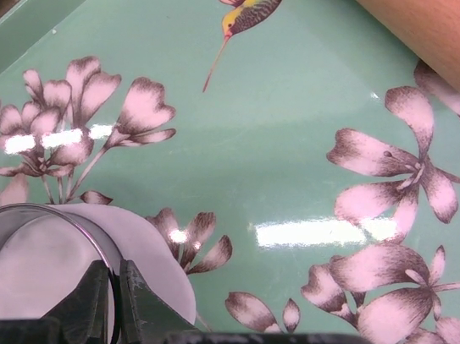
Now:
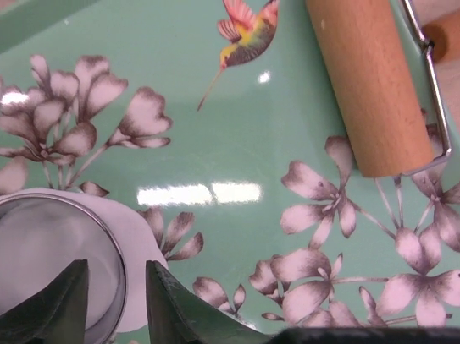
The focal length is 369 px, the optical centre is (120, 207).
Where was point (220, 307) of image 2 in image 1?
[267, 330]
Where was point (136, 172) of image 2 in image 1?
[141, 173]
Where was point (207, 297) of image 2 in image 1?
[246, 317]
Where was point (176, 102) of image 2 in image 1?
[177, 87]
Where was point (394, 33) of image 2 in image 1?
out of view
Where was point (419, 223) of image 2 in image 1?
out of view
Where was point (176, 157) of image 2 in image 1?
[185, 149]
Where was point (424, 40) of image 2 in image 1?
out of view
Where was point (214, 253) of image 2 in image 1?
[249, 261]
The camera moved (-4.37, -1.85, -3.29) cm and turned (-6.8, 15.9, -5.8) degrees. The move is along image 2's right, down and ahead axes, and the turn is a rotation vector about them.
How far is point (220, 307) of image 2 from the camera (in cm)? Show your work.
In image 1: (267, 330)
Lens distortion: small
Corrected for the turn = (267, 330) rotated by (6.8, -15.9, 5.8) degrees = (145, 285)
Disparity in x = 145 - 220 = -75 px
Pixels from centre = 145 - 120 = 25 px
Depth = (focal length * move right - pixels from centre * move ahead) / disparity = (369 * (-4.37) - 25 * (-3.29)) / (-75) = (-1612.53 - (-82.25)) / (-75) = -1530.28 / (-75) = 20.4 cm
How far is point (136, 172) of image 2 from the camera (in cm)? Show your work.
In image 1: (141, 173)
Lens distortion: small
Corrected for the turn = (141, 173) rotated by (6.8, -15.9, 5.8) degrees = (43, 124)
Disparity in x = 43 - 136 = -93 px
Pixels from centre = 43 - 120 = -77 px
Depth = (focal length * move right - pixels from centre * move ahead) / disparity = (369 * (-4.37) - (-77) * (-3.29)) / (-93) = (-1612.53 - 253.33) / (-93) = -1865.86 / (-93) = 20.1 cm
